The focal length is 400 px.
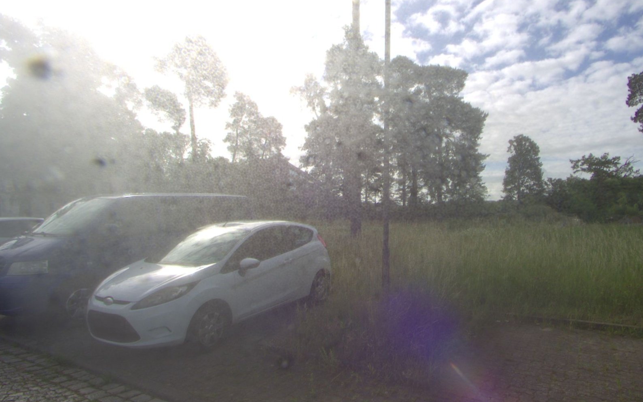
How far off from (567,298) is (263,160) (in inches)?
2342

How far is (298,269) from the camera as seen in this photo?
20.5 feet

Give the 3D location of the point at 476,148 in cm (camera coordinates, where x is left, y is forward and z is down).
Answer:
(-1856, 4690, -605)

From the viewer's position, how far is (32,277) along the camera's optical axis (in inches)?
216

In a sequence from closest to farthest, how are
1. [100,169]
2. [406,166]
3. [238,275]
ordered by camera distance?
[238,275] → [100,169] → [406,166]

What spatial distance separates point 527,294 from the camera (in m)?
6.36

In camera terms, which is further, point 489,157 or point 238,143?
point 238,143

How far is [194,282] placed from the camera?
15.2 ft

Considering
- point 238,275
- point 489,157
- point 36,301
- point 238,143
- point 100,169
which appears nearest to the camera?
point 238,275

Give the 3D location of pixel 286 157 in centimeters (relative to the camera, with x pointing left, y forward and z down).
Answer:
(542, 6361, -665)

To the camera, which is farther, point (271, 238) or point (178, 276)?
point (271, 238)

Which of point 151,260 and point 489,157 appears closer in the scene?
point 151,260

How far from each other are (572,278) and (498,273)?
3.71ft

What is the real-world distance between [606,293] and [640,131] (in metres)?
42.0

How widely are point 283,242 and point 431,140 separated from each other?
4716 cm

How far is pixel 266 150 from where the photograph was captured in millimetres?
64145

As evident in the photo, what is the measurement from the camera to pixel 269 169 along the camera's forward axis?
6185 cm

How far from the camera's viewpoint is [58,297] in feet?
18.6

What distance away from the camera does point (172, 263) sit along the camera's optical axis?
5189 mm

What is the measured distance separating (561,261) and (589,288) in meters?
0.88

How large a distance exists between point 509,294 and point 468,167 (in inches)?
1603

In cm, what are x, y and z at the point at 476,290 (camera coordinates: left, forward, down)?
(-252, 625, 139)

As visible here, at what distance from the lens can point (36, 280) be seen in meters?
5.53
